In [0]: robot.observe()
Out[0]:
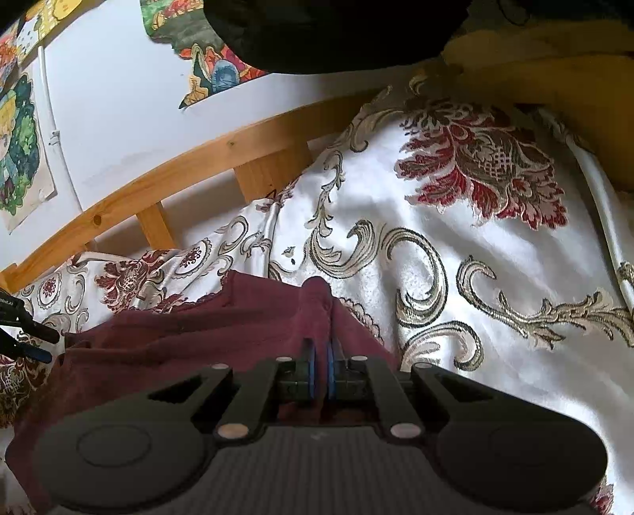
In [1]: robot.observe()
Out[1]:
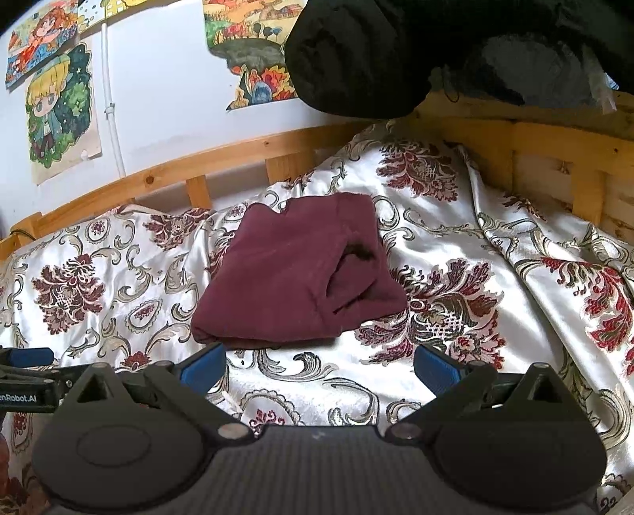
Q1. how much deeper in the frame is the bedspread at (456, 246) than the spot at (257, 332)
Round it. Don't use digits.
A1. six centimetres

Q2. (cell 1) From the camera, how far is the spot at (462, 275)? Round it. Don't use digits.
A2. twenty-nine centimetres

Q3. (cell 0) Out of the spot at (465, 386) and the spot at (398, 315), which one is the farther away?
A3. the spot at (398, 315)

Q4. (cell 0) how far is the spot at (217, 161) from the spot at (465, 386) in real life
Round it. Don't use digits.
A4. forty-four centimetres

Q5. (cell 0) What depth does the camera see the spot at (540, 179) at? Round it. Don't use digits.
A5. eighteen centimetres

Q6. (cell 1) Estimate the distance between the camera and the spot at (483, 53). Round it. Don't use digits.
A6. twenty-nine centimetres

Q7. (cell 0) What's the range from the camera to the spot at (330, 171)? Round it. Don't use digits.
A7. thirty-two centimetres

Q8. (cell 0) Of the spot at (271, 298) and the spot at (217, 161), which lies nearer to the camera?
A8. the spot at (271, 298)

